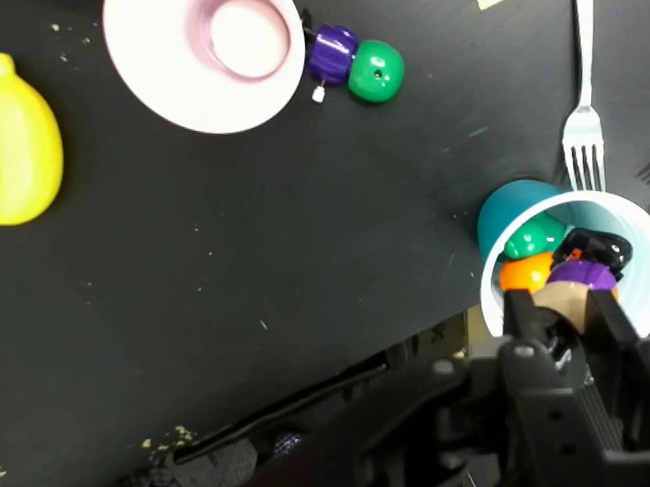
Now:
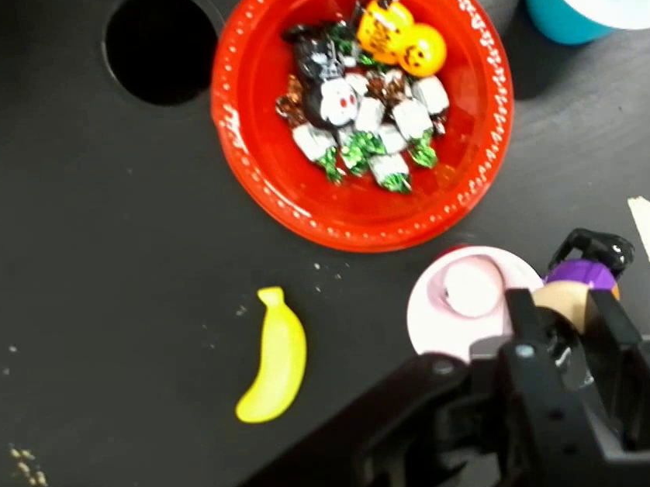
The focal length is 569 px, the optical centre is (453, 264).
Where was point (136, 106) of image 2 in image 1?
out of view
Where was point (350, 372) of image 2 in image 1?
[128, 165]
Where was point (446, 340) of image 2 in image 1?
[192, 88]
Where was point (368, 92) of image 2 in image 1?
out of view
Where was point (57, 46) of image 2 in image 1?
out of view
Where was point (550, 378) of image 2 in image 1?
on the gripper
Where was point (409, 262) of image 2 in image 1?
hidden
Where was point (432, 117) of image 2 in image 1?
out of view
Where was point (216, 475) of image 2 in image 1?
out of view
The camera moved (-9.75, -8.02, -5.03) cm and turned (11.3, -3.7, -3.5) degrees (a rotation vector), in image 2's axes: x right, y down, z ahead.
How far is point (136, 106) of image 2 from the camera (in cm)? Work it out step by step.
Same point in image 1: out of view, so can't triangulate
Estimated depth ≈ 37.7 cm
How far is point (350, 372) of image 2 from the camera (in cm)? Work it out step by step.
Same point in image 1: (128, 165)
Lens distortion: small
Corrected for the turn = (128, 165) rotated by (-11.3, 3.7, 3.5) degrees = (183, 262)
Disparity in x = 183 − 350 = -167 px
Pixels from centre = 183 − 453 = -270 px
Depth = (focal length × move right − pixels from centre × move ahead) ÷ disparity = (569 × (-9.75) − (-270) × (-5.03)) ÷ (-167) = (-5547.75 − 1358.1) ÷ (-167) = -6905.85 ÷ (-167) = 41.4 cm
